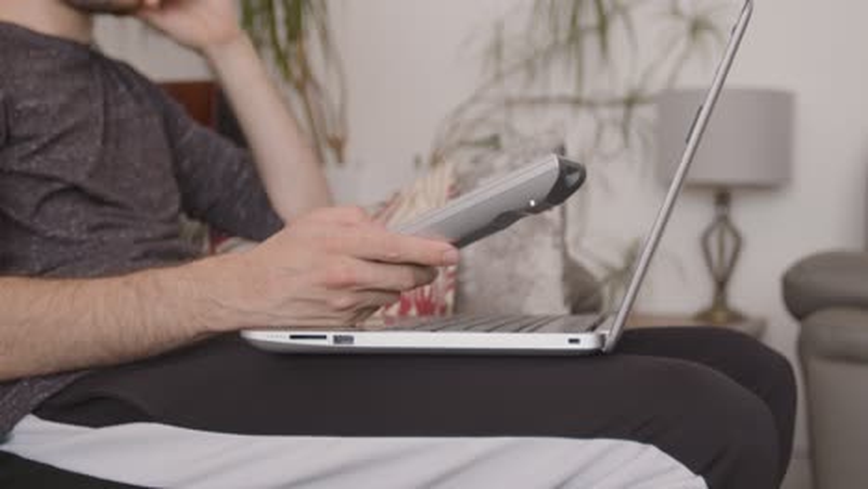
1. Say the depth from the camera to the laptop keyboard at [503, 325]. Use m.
1.134
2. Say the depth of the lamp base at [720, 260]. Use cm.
248.6
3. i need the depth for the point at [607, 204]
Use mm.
2644
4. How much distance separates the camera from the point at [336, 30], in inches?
112.0
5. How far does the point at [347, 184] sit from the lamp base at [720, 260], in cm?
68.3
